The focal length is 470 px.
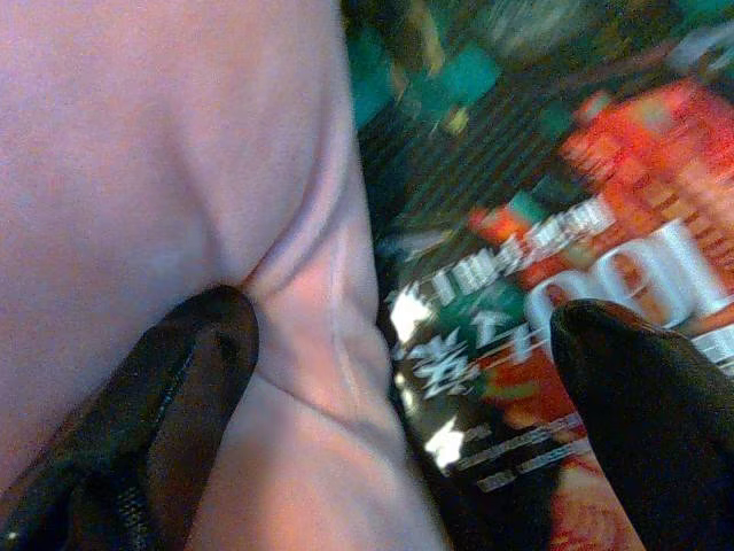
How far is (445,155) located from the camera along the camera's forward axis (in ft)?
0.429

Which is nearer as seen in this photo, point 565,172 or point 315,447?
point 315,447

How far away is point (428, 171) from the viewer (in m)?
0.131

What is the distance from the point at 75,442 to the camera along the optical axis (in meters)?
0.057

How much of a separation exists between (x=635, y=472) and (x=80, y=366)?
0.090m

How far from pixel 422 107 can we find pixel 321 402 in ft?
0.282

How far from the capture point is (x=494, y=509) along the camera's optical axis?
0.114m

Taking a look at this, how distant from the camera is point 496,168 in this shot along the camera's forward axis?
0.127 metres

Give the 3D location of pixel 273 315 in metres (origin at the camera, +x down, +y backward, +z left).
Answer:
(0.010, -0.104, 0.021)

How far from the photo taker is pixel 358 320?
0.117 meters

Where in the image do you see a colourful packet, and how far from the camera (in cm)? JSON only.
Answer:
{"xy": [516, 288], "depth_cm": 12.3}

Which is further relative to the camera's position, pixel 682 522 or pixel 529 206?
pixel 529 206

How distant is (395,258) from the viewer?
0.130 meters

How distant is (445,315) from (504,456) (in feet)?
0.125

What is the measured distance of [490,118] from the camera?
0.129 meters

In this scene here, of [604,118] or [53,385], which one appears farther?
[604,118]

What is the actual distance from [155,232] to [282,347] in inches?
1.65

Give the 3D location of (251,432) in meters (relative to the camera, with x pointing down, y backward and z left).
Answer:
(0.032, -0.094, 0.023)

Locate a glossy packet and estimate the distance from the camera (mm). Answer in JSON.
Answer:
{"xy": [539, 300], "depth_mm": 121}
